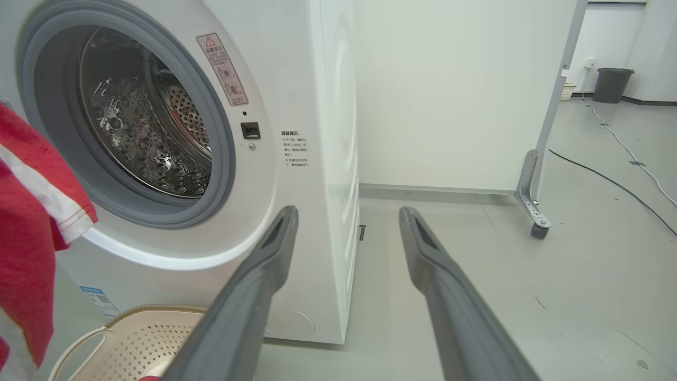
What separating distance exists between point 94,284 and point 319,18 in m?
0.65

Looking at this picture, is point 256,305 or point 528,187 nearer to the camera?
point 256,305

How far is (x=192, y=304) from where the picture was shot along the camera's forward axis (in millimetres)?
487

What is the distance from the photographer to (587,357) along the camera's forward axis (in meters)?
0.47

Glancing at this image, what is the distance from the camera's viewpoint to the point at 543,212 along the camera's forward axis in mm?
888

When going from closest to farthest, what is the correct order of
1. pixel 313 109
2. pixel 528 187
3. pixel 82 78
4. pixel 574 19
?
pixel 313 109
pixel 82 78
pixel 574 19
pixel 528 187

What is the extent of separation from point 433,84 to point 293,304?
0.69m

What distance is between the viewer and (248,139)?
0.32 meters

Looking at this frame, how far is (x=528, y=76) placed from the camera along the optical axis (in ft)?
2.26

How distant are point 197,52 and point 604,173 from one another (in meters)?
1.60

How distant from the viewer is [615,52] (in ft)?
7.45

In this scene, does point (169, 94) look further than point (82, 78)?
Yes

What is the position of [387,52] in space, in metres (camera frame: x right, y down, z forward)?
(0.144, -0.388, 0.727)

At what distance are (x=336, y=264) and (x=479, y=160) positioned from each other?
2.249ft

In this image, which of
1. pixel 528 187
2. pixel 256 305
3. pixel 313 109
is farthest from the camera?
pixel 528 187

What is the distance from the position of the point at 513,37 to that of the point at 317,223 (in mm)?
714

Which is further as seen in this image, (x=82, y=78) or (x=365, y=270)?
(x=365, y=270)

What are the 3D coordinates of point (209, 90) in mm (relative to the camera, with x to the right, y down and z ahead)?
(-145, -113, 293)

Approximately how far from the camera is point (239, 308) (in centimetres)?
6.1

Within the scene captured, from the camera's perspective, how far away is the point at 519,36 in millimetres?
643

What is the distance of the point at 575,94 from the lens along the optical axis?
8.106ft

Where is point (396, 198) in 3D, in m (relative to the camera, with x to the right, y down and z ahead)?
(0.232, 0.033, 1.014)

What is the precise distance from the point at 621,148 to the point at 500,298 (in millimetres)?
1474
